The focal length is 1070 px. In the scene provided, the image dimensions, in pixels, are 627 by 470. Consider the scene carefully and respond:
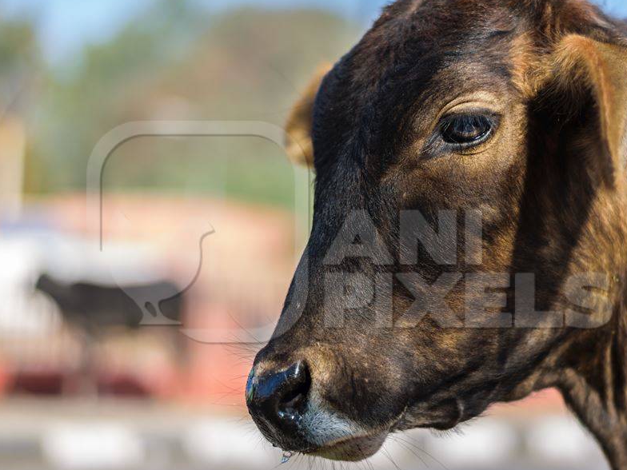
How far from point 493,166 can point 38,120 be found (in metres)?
65.8

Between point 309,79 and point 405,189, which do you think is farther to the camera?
point 309,79

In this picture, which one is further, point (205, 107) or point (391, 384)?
point (205, 107)

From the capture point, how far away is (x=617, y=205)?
8.88 feet

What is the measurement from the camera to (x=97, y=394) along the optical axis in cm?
1473

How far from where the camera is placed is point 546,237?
2673 millimetres

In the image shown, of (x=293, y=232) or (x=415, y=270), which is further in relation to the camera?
(x=293, y=232)

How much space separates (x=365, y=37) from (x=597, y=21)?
0.63m

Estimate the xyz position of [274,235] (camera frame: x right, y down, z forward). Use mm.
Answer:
(-1509, 15, 41589)

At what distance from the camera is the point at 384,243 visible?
8.58ft

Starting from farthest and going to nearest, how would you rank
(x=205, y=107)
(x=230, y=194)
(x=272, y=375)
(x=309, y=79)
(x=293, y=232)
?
1. (x=205, y=107)
2. (x=230, y=194)
3. (x=293, y=232)
4. (x=309, y=79)
5. (x=272, y=375)

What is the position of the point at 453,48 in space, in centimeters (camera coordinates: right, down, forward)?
(36, -48, 270)

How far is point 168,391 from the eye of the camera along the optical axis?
14816mm

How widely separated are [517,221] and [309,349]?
0.62 meters

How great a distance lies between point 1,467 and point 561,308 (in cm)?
897

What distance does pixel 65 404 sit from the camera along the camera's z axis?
14203mm

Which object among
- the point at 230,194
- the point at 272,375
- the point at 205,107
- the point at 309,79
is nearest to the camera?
the point at 272,375

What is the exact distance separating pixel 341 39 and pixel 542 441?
5185 cm

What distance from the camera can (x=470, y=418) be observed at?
2.84m

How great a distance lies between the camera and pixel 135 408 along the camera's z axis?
47.0ft

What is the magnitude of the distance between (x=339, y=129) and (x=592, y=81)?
2.18 ft

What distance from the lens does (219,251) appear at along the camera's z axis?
2788 centimetres

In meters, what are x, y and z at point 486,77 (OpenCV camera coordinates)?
(0.43, -0.40, 2.66)
